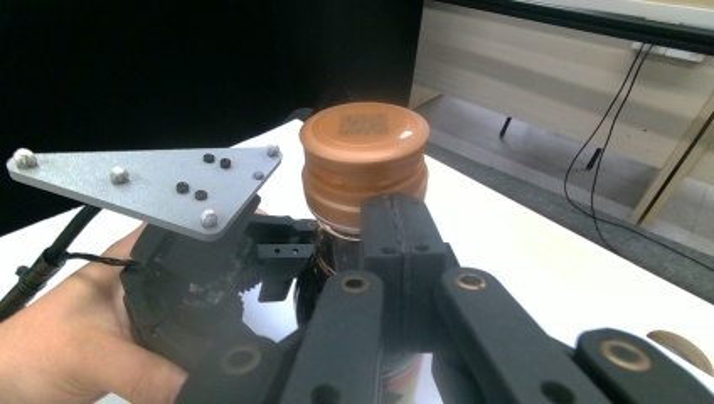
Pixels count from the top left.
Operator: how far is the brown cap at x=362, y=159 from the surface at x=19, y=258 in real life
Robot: That's roughly 47.4 cm.
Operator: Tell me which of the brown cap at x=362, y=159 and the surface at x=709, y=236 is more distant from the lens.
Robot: The surface at x=709, y=236 is more distant.
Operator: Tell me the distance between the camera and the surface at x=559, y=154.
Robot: 164.7 cm, roughly.
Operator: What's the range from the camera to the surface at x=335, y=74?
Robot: 114.1 cm, roughly.
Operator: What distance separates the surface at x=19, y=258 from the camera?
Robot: The depth is 38.7 cm.
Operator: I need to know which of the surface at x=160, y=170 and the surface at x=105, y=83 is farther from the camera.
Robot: I think the surface at x=105, y=83.
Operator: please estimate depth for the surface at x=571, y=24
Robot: Depth: 83.2 cm.
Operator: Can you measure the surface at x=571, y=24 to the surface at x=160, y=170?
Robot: The distance is about 98.6 cm.
